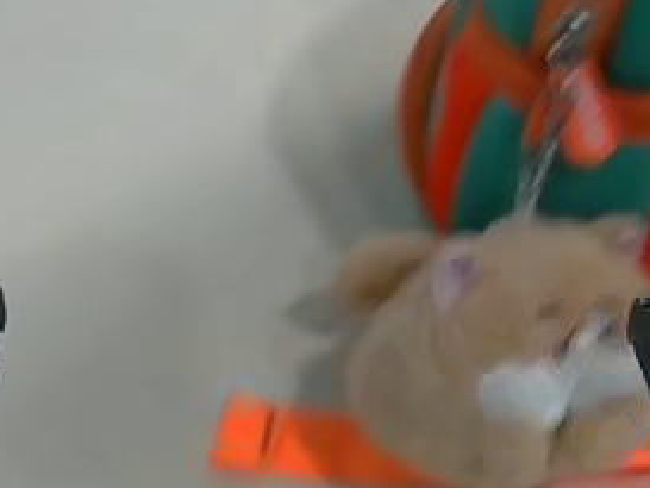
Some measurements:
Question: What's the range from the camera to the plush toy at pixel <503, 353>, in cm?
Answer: 19.8 centimetres

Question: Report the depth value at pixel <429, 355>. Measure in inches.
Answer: 8.1 inches

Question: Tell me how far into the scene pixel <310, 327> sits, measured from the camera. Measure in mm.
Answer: 275 millimetres

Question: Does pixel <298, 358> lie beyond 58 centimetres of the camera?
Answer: no

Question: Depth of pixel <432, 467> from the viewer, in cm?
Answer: 21.5 centimetres

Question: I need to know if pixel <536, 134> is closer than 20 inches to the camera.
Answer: yes

